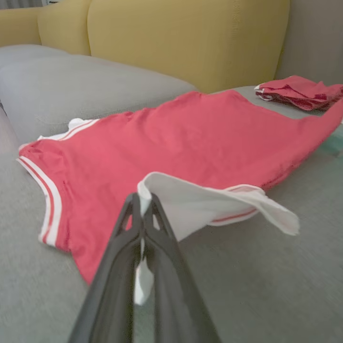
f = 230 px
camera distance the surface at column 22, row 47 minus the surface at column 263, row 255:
64.7 in
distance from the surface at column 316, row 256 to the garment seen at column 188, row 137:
8.4 in
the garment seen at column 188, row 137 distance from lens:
13.9 in
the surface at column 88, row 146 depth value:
13.0 in
